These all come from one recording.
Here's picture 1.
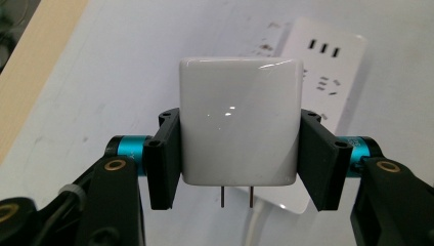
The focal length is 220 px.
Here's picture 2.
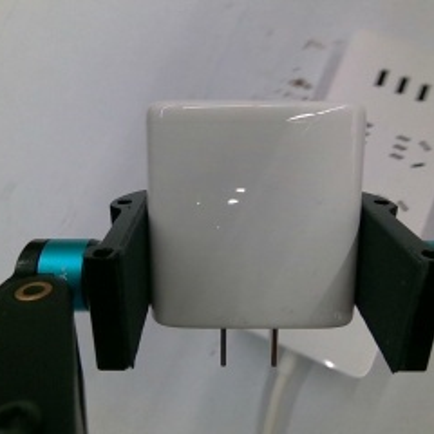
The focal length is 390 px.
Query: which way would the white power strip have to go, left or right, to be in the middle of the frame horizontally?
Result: Left
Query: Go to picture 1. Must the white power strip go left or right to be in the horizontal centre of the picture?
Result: Left
